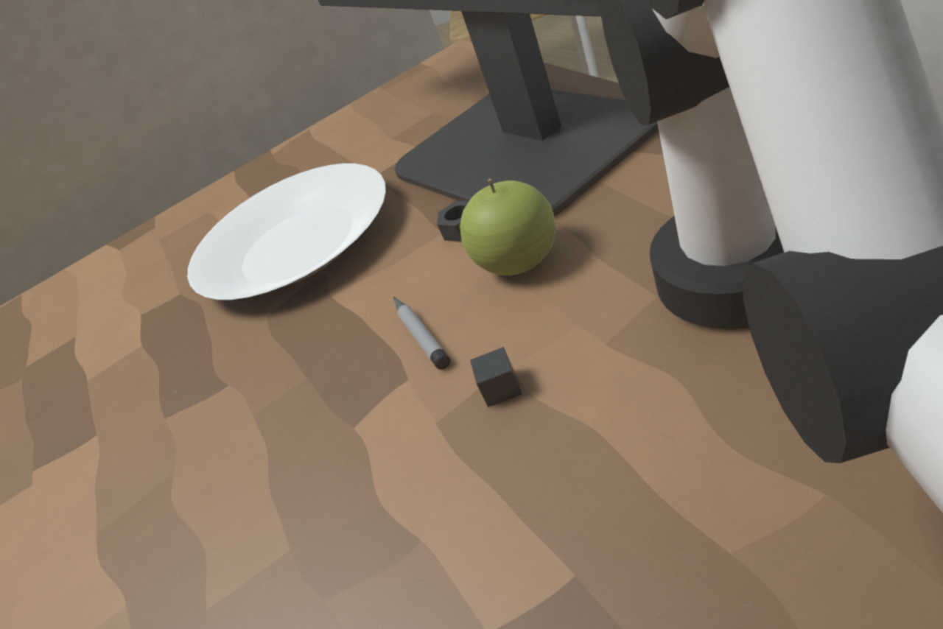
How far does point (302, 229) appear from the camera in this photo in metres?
0.663

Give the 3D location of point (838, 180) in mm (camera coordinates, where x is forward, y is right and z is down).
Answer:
(206, 108, -40)

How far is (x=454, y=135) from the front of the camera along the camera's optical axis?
0.686 metres

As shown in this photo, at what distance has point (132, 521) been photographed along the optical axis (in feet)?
1.485

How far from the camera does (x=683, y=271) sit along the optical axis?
1.307 feet

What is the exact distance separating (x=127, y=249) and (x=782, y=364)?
2.416ft

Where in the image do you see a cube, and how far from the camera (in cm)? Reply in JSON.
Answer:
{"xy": [495, 377], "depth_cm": 40.6}

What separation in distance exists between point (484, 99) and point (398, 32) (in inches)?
12.50

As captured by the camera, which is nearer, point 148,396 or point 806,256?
point 806,256

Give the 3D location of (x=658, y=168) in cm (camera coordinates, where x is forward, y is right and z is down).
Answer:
(54.5, 14.7, -11.4)

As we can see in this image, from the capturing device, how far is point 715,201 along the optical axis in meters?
0.363

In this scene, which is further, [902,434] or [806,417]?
[806,417]

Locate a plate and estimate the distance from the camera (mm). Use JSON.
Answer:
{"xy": [286, 231], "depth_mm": 671}

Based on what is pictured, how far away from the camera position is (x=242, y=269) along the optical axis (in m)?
0.644

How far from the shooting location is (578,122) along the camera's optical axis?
621mm

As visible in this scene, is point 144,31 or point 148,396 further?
point 144,31

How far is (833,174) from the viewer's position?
206mm

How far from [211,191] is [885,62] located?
2.477 ft
